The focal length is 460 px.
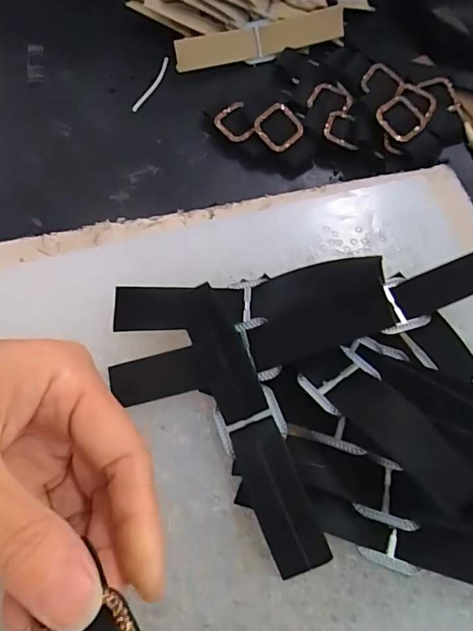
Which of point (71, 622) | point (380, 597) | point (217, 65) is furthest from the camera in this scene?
point (217, 65)

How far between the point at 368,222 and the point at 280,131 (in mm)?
109

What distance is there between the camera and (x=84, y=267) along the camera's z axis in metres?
0.229

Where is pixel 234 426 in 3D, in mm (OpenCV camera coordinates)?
(-1, 47, 196)

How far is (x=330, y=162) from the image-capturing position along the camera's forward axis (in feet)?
1.064

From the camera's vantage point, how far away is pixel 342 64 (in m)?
0.336

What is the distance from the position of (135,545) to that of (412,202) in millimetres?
228

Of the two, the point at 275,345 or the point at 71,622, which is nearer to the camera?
the point at 71,622

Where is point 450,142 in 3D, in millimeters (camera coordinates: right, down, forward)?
(154, -124, 333)

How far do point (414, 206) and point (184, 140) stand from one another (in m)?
0.166

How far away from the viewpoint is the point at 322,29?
35.9cm

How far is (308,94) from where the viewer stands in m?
0.340

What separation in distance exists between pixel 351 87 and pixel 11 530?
342 mm

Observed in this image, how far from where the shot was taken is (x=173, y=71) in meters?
0.362

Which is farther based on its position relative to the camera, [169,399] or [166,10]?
[166,10]

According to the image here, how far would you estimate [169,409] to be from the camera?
0.665 feet

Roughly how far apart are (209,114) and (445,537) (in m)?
0.293

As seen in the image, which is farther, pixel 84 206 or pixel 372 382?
pixel 84 206

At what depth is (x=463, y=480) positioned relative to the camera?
0.521ft

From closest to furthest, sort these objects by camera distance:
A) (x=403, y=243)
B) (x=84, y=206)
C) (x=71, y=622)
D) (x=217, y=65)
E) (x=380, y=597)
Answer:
1. (x=71, y=622)
2. (x=380, y=597)
3. (x=403, y=243)
4. (x=84, y=206)
5. (x=217, y=65)

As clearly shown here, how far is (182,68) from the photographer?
0.359m

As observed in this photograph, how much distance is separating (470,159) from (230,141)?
17.1 centimetres

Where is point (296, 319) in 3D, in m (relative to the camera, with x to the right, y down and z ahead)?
(0.025, 0.002, 0.196)
